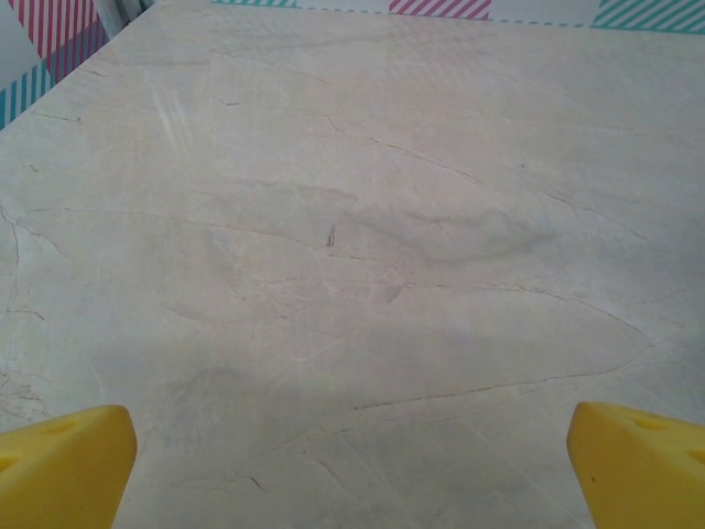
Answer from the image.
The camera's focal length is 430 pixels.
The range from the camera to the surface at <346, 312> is 177 millimetres.
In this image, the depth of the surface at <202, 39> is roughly 345 millimetres.
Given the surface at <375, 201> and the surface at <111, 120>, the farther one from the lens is the surface at <111, 120>.
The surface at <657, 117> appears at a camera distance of 263 millimetres.
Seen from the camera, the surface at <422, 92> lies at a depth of 285 millimetres.
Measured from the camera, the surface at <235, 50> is 331 millimetres away.
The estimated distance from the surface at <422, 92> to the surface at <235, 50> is 152 millimetres.
